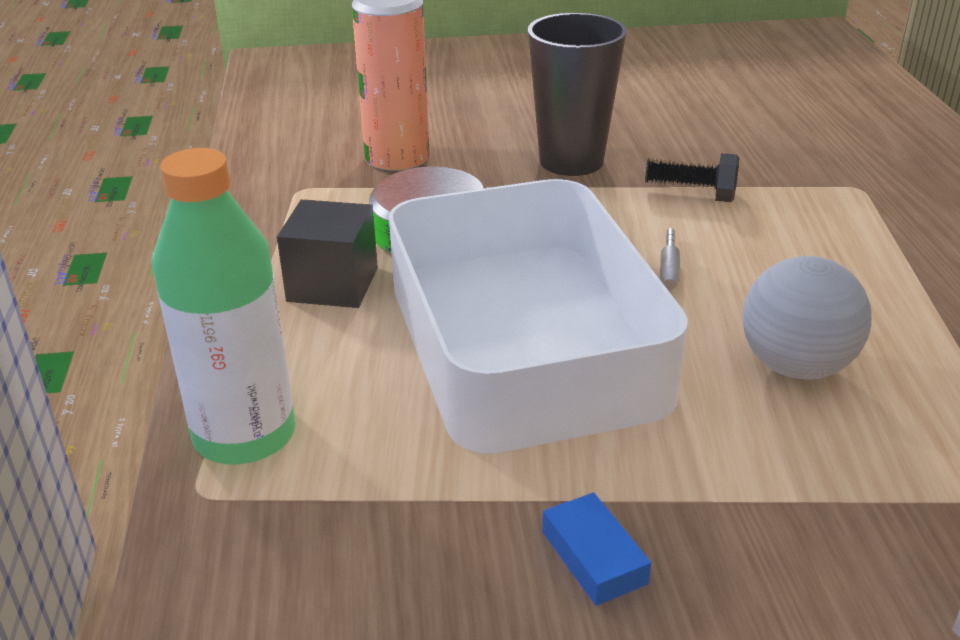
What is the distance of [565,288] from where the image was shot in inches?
27.16

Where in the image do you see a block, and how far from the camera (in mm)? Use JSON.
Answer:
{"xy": [596, 548], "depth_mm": 489}

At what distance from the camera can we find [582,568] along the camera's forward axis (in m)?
0.483

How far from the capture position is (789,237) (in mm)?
746

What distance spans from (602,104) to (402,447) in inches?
13.82

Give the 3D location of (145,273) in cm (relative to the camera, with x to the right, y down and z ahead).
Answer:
(-65.4, -9.1, 204.0)

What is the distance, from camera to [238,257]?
498mm

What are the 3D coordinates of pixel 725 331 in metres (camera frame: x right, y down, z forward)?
(0.154, 0.007, 0.653)

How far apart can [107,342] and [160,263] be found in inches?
57.04

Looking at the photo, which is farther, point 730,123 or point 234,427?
point 730,123

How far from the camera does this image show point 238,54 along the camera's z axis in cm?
105.3

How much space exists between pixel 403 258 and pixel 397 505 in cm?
16.3

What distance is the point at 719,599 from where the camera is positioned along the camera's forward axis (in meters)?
0.483

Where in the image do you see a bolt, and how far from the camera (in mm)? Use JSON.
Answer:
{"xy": [699, 175], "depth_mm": 783}

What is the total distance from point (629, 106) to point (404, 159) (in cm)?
23.2

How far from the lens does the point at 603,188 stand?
0.809 meters

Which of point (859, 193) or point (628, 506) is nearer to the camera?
point (628, 506)

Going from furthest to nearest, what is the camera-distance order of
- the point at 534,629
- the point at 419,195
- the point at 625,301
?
the point at 419,195, the point at 625,301, the point at 534,629

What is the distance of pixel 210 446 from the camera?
21.87 inches
